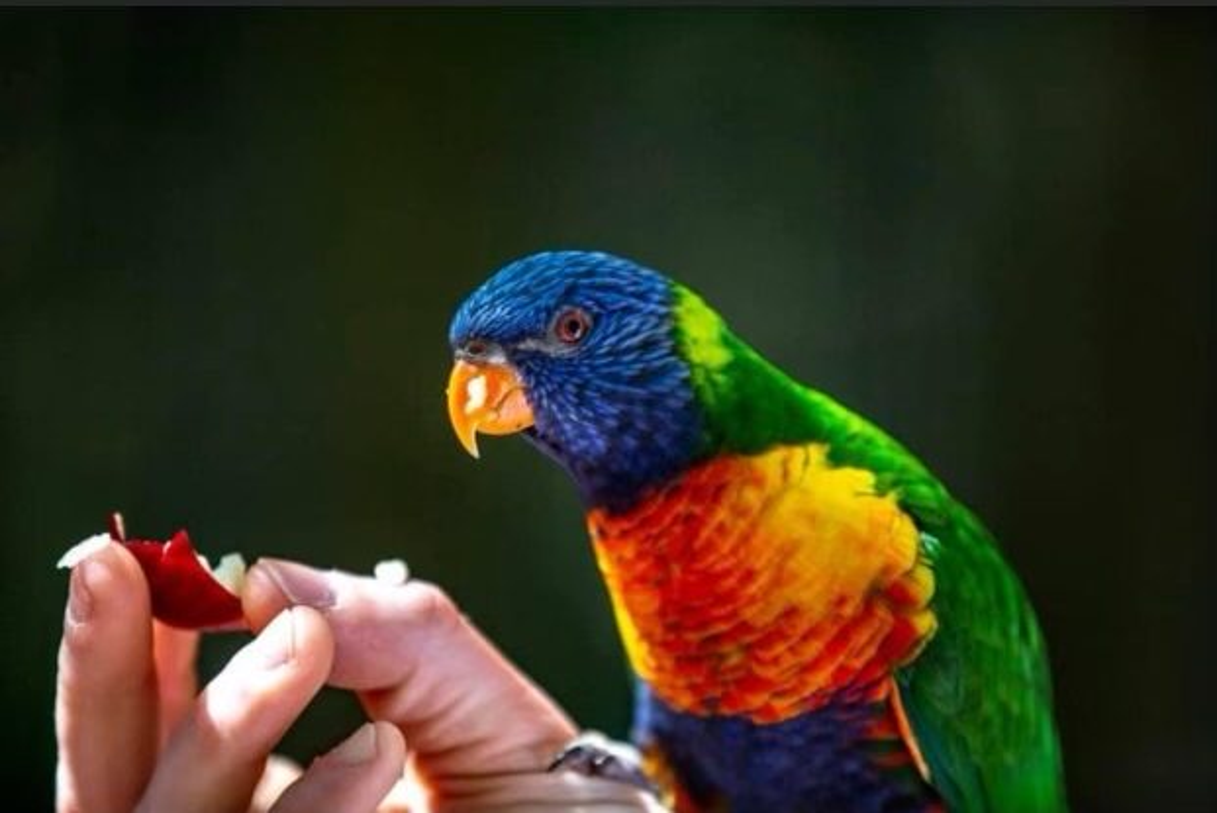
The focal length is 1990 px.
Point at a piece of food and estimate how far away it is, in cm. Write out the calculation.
Position in the image: (177, 578)
Endpoints: (89, 537), (243, 616)
Apparent size = √((243 - 89)² + (616 - 537)²) = 173 px
True size ≈ 3.3 cm
Distance from the camera = focal length · true size / apparent size = 1990 · 3.3 / 173 = 38.0 cm
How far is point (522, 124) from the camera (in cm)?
55.7
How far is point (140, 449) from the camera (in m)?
0.56
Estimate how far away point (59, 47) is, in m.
0.49
